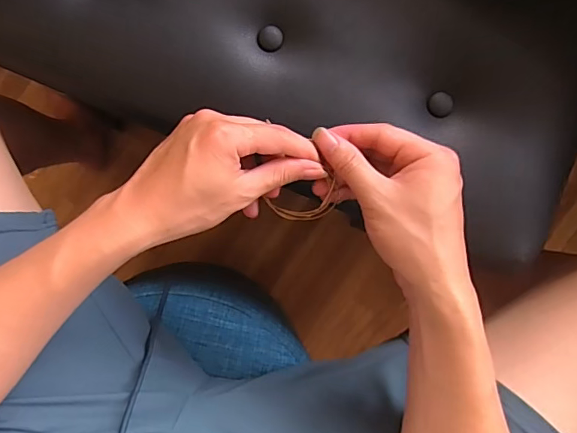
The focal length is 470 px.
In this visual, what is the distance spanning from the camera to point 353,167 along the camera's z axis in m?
0.339

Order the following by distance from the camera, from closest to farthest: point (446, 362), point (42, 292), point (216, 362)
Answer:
point (42, 292)
point (446, 362)
point (216, 362)

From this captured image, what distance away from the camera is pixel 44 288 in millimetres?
289

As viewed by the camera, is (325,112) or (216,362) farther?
(216,362)

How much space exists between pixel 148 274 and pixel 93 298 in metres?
0.346

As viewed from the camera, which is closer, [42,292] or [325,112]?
[42,292]

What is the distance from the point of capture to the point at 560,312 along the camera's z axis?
42.9cm

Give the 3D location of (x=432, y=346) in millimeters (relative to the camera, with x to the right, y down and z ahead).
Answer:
(91, 84, 336)

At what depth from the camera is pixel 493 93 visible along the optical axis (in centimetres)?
42.3

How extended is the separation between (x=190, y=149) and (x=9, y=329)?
167 mm

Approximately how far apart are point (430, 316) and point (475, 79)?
0.696ft

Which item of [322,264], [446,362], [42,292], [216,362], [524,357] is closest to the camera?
[42,292]

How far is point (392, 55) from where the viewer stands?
0.399m

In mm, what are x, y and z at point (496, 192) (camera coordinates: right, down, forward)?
(169, -21, 422)

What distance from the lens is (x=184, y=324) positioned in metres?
0.509

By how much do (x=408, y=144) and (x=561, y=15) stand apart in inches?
8.19

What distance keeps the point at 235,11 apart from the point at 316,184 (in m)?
0.162

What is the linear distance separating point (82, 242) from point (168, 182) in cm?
7.0

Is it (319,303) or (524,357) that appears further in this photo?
(319,303)

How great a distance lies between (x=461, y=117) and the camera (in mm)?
417

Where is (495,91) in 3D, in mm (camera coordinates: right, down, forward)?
(171, -107, 423)

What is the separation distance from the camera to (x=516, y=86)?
0.427 m

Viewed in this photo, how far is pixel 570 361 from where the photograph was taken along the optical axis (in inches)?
16.21
